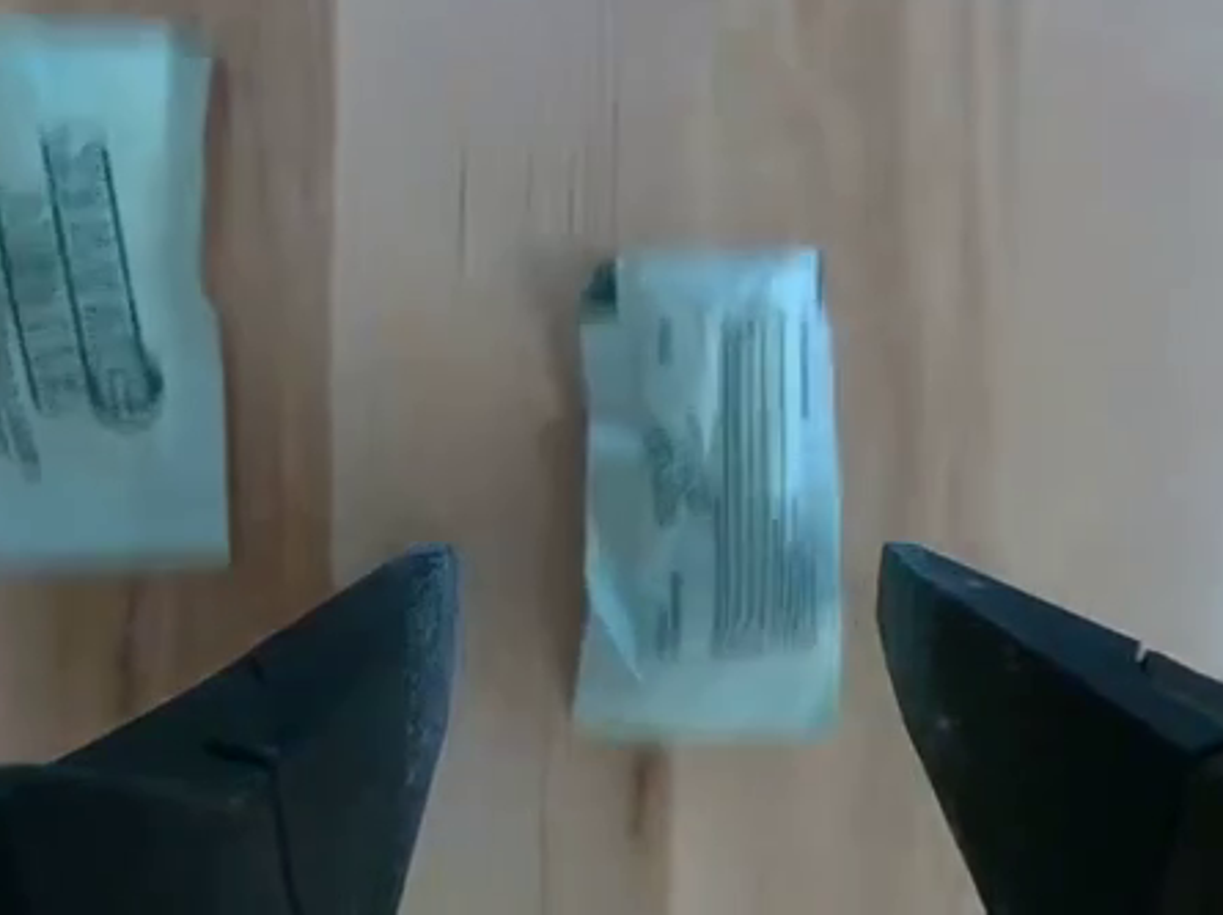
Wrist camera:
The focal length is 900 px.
Operator: How wide is the pale green-and-white packet at (x=710, y=655) where the fingers would close on it in mm?
Robot: 32
Operator: How long is the pale green-and-white packet at (x=710, y=655), as best you can tell in mm?
Robot: 61
